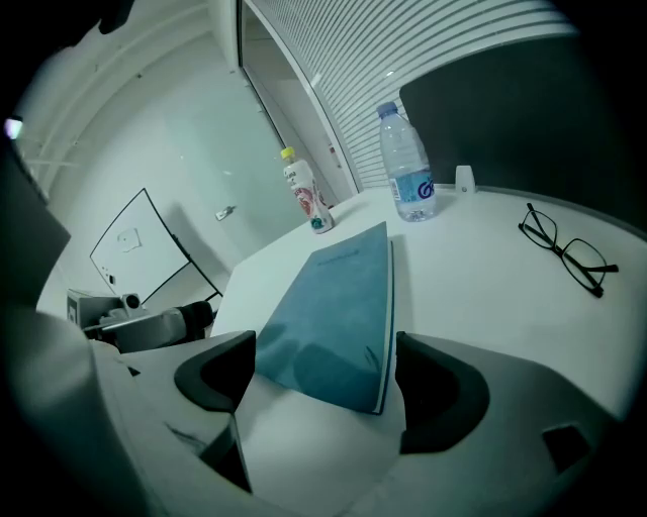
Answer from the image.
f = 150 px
Question: How far is the drink bottle at (302, 192) from where the picture was taken?
A) 621 mm B) 327 mm
Answer: B)

Question: If you measured straight from the drink bottle at (302, 192) to the surface at (376, 216) with a ruler, what would you get?
A) 279 mm B) 174 mm C) 67 mm D) 108 mm
Answer: B)

Question: From this vantage point, how far off is the surface at (407, 298)?
A) 136 mm B) 236 mm C) 410 mm
Answer: A)

Question: Say how far the surface at (407, 298) is from the surface at (259, 269).
A) 346 mm B) 663 mm
Answer: A)

Question: i need the depth for the surface at (259, 269)
A) 376 mm B) 238 mm
Answer: A)

Question: Does the surface at (376, 216) lie beyond 500 mm of the camera?
A) Yes B) No
Answer: B)

Question: Distance of the surface at (359, 126) relative to the surface at (313, 143)?
A) 709 mm B) 1414 mm C) 2820 mm D) 5623 mm
Answer: B)

